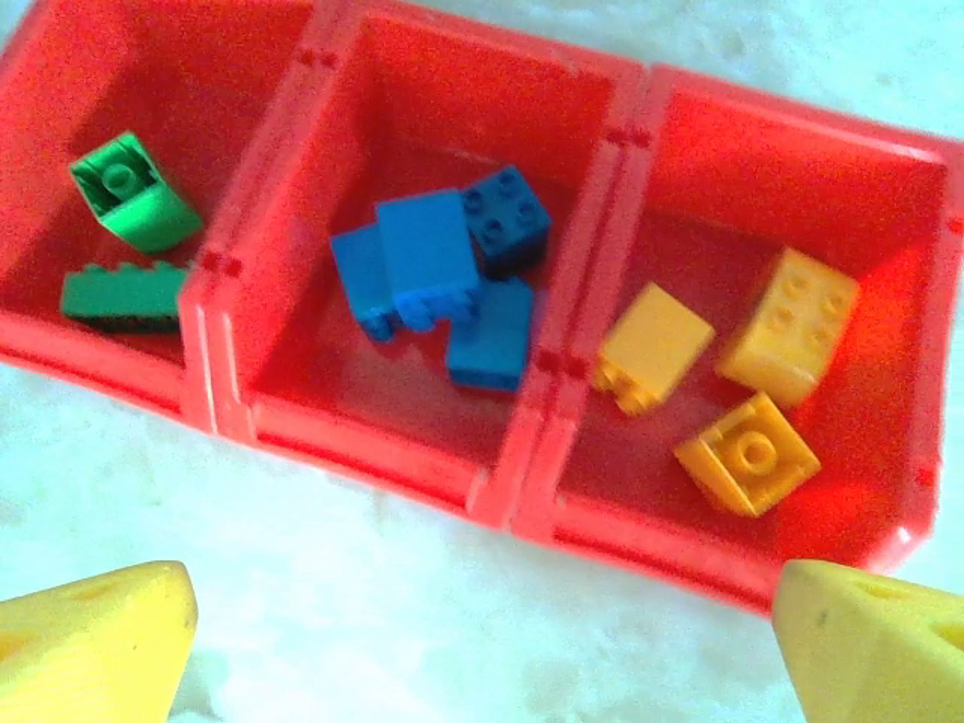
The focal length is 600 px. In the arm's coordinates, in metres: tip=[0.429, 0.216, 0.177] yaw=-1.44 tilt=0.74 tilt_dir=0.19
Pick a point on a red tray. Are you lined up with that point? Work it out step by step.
Red tray: at (512, 497)
Spot straight below the gripper: (503, 560)
Gap right in the picture ~ 0.004 m
Gap up in the picture ~ 0.024 m
Picture right, in the arm's axes = (cos(yaw), sin(yaw)) = (cos(-1.44), sin(-1.44)) = (0.130, -0.991)
Picture up, in the arm's axes = (-sin(yaw), cos(yaw)) = (0.991, 0.130)
Move = gap right * picture right + gap up * picture up = 0.004 * (0.130, -0.991) + 0.024 * (0.991, 0.130) = (0.024, -0.001) m
Target = tip + move = (0.429, 0.216) + (0.024, -0.001) = (0.453, 0.215) m
Distance to move = sqrt(0.024**2 + (-0.001)**2) = 0.024 m
Lined up (within 0.02 m)? 0.024 >= 0.02, so no
